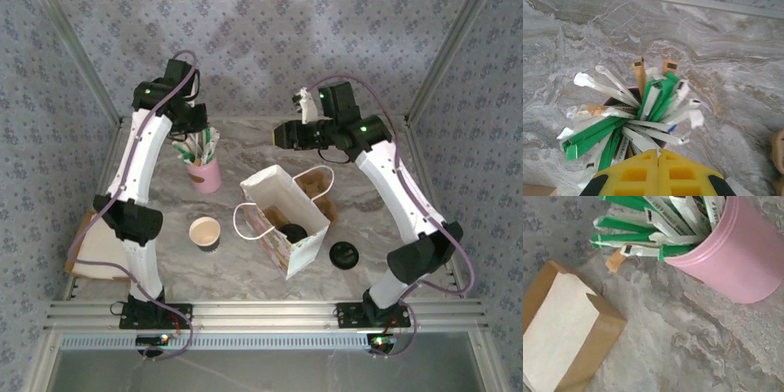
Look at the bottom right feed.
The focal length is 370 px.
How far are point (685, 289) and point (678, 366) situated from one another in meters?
0.113

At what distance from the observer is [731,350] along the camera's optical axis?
1.536 feet

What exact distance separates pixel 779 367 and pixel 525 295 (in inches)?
19.51

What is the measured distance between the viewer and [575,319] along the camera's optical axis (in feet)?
2.178

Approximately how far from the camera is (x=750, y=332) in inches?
18.05

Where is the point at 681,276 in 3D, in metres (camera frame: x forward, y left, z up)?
(0.563, -0.042, 0.027)

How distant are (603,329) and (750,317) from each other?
23.2 cm

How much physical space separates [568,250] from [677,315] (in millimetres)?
351

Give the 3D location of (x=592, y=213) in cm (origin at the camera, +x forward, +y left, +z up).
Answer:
(79.6, 12.7, 17.0)

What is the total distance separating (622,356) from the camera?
58.9 cm

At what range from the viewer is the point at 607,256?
2.269 feet

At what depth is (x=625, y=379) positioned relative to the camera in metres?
0.572

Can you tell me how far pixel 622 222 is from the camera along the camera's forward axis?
374 millimetres

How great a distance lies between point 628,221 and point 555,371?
37.2cm

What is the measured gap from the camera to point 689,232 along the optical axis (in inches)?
14.48

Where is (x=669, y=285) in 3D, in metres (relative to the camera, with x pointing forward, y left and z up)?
(0.571, -0.026, 0.012)

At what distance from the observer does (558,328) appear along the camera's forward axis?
0.688 meters

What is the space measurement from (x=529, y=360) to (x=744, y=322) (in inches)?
17.06
